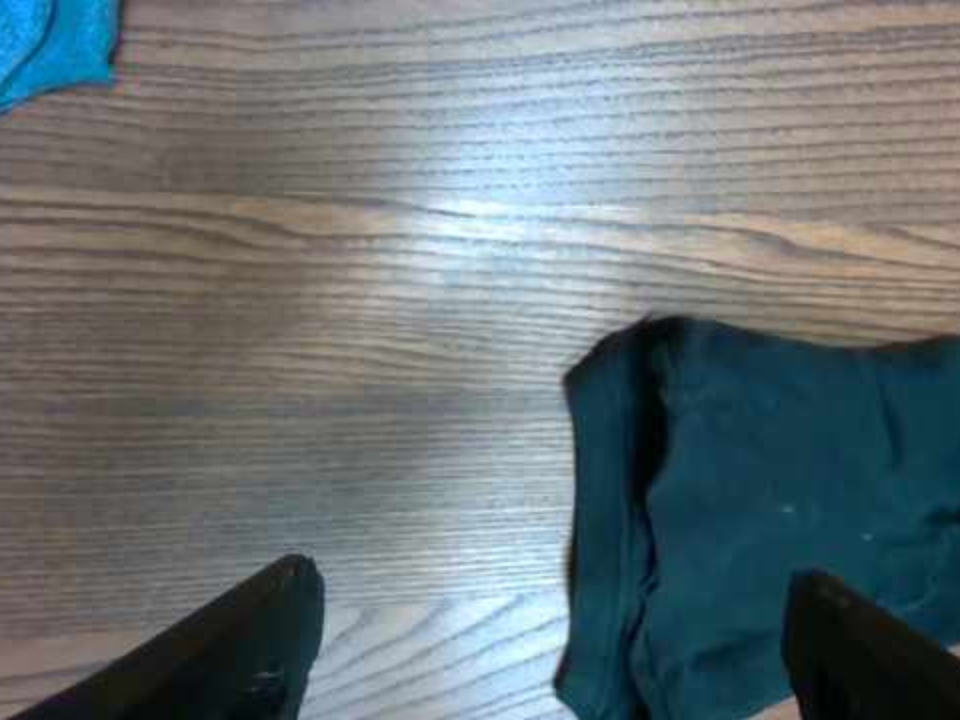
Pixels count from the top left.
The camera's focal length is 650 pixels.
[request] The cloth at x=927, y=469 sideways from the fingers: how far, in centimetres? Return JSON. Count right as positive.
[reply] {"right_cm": 17.3}
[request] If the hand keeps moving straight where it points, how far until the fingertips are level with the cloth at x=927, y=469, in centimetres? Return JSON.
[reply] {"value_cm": 17.9}
